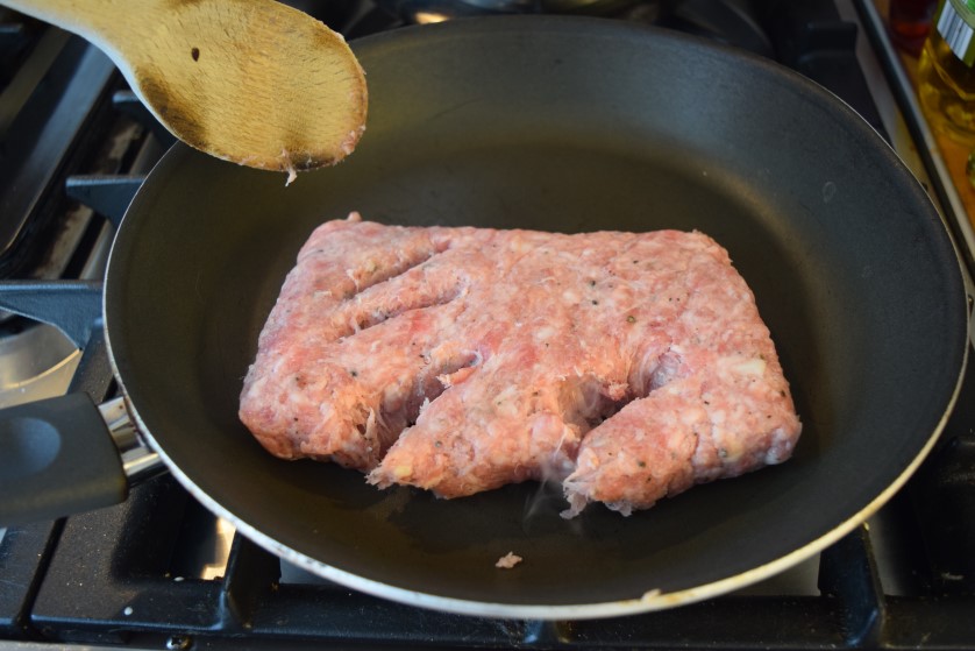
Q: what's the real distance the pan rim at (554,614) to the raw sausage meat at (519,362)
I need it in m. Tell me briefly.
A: Looks like 0.090m.
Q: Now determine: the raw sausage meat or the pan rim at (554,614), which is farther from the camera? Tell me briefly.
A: Farther: the raw sausage meat
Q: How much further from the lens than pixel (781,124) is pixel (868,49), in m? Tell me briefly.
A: Estimated 0.095m.
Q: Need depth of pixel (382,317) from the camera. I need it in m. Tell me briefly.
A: I'd estimate 0.405m.
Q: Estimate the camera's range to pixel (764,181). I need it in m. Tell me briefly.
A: 0.457m, roughly.
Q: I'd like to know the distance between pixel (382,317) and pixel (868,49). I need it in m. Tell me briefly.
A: Approximately 0.280m.
